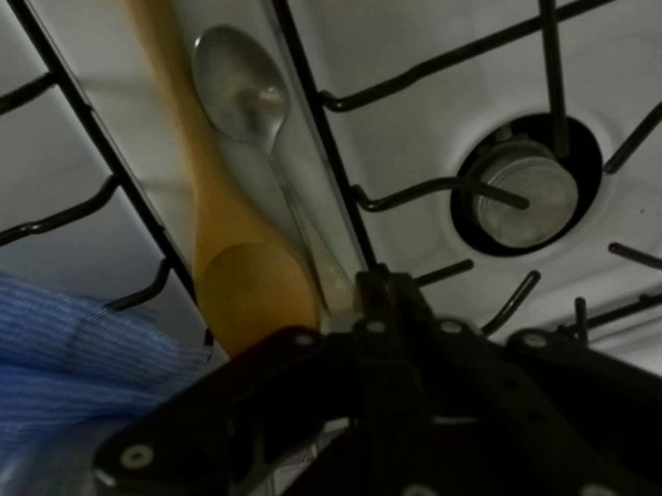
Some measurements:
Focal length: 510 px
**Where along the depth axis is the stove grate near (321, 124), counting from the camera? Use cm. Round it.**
28 cm.

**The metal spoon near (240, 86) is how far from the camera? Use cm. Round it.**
24 cm.

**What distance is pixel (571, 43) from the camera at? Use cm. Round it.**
30 cm.

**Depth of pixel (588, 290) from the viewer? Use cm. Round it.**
40 cm.

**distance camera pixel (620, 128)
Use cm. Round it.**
34 cm.

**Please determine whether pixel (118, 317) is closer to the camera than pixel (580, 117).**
Yes.

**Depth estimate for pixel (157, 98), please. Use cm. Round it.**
25 cm.

